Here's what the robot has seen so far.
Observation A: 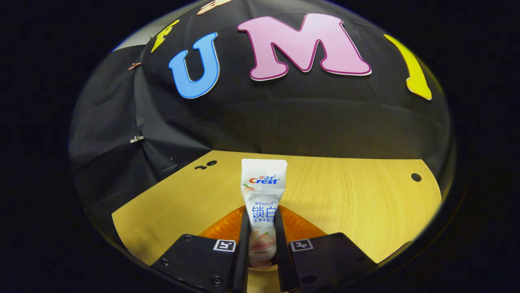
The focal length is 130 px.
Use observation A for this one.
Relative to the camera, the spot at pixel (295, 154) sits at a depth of 51 cm.
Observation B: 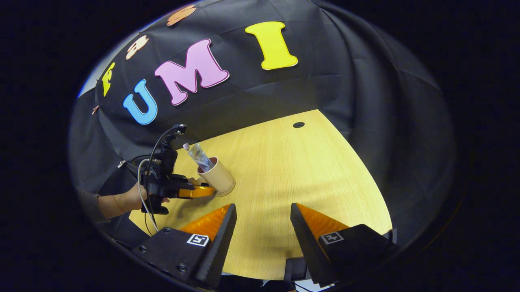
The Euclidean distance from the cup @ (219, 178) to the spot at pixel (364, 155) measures 62 cm.
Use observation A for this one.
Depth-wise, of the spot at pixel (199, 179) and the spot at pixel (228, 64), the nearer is the spot at pixel (228, 64).
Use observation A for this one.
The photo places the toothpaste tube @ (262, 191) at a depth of 13 cm.
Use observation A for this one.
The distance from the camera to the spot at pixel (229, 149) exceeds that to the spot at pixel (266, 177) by 52 cm.
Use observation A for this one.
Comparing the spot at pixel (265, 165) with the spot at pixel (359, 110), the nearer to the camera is the spot at pixel (265, 165).
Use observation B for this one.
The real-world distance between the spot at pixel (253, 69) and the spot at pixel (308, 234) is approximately 64 cm.
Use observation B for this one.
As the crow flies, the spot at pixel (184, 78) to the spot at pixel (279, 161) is 65 cm.
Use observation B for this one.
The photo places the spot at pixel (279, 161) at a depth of 41 cm.
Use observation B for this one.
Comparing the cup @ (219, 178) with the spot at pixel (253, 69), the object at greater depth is the spot at pixel (253, 69).
